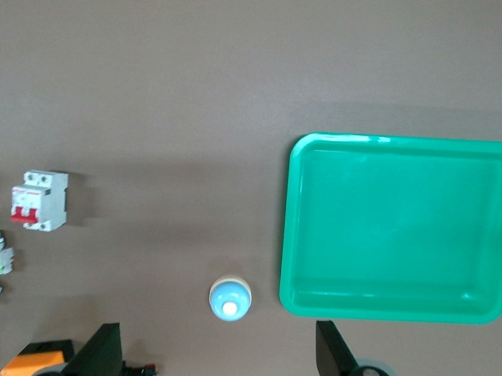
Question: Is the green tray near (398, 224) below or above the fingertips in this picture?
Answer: In the picture, the green tray near (398, 224) is above the fingertips.

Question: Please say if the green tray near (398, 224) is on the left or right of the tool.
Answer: Right, no doubt.

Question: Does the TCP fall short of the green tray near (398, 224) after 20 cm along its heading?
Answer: yes

